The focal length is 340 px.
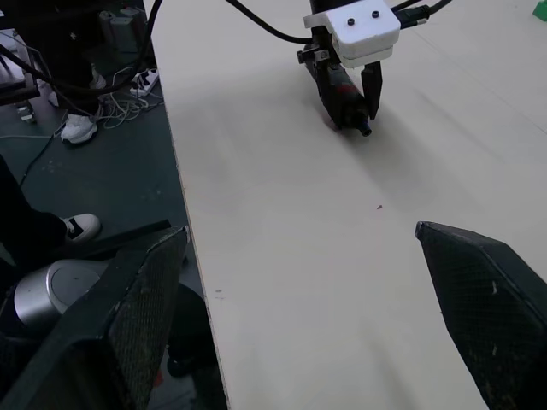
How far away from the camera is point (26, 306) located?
33.3cm

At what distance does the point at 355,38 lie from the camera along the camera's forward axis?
24.8cm

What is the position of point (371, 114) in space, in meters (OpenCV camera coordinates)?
(0.107, -0.095, 0.338)

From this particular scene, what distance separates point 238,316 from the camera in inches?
9.51

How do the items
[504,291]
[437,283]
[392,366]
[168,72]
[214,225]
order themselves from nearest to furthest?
[504,291]
[437,283]
[392,366]
[214,225]
[168,72]

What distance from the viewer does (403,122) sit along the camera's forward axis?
35.8 cm

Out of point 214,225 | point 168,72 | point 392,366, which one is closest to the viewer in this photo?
point 392,366

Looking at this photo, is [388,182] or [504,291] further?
[388,182]

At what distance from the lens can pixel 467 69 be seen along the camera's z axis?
0.414m

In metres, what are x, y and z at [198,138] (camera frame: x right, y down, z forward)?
(-0.073, -0.074, 0.358)

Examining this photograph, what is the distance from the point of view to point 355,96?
1.060 feet

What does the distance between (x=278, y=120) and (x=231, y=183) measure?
105 mm

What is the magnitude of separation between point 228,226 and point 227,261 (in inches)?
1.35

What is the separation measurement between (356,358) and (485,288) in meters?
0.170

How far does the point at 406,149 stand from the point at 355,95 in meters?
0.075

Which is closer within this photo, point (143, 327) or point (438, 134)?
point (143, 327)

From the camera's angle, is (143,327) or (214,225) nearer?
(143,327)

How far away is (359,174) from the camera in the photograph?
322mm

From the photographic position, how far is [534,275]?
0.065 meters

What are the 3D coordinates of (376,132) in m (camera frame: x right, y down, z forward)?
(0.116, -0.080, 0.352)

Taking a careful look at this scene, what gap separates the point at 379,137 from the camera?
348 millimetres

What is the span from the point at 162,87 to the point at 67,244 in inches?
29.92
